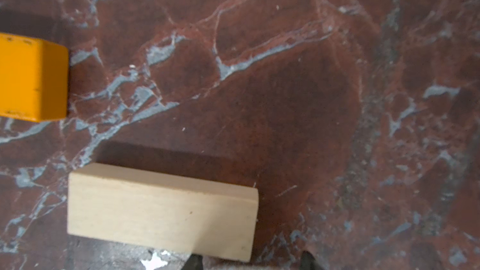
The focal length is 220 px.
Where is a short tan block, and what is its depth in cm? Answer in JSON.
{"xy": [162, 209], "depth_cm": 8.6}
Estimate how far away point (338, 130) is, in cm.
9.6
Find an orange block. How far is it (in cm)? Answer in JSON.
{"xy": [5, 72], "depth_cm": 8.0}
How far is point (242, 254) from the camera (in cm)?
8.8
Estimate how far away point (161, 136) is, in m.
0.10
